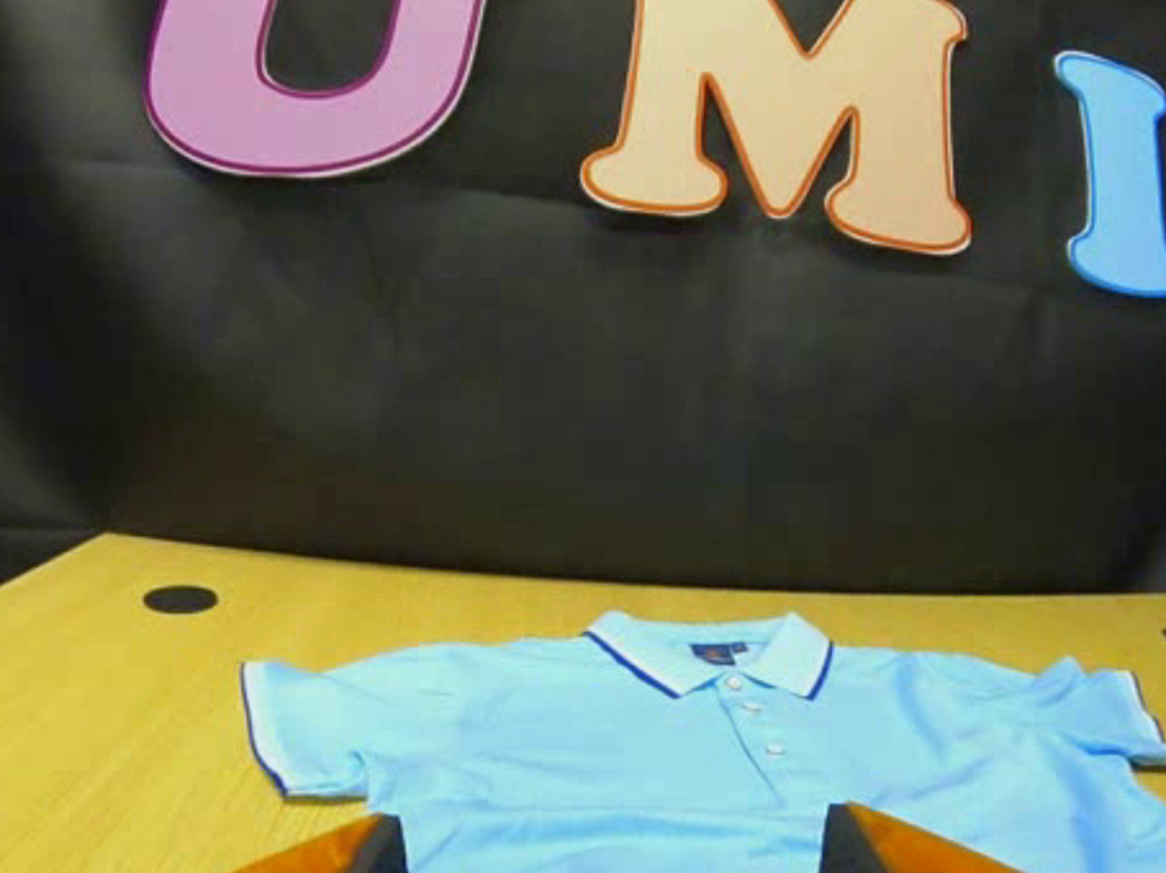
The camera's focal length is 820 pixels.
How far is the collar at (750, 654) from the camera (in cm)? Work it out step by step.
Real size ≈ 14.0 cm
Edges: (609, 652), (830, 656)
Size in the image = sqrt((830 - 609)^2 + (656 - 652)^2) = 221 px
Depth = focal length * real size / size in the image = 820 * 14.0 / 221 = 51.9 cm
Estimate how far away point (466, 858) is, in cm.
27.9
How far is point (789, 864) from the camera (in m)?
0.277
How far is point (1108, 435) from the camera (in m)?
0.669
